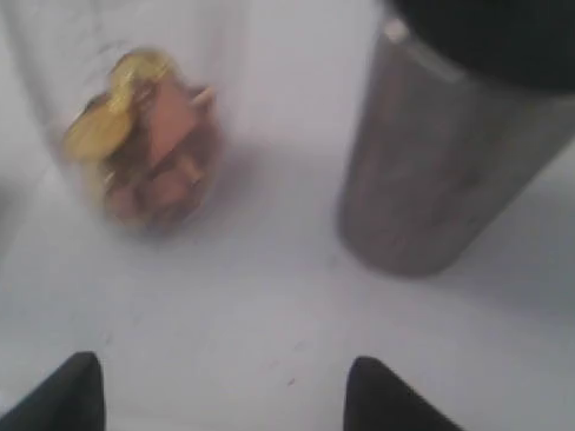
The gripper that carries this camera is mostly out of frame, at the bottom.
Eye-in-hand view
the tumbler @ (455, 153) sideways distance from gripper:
77 mm right.
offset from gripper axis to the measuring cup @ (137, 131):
32 mm left, then 40 mm up.
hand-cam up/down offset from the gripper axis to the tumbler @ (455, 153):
39 mm up.
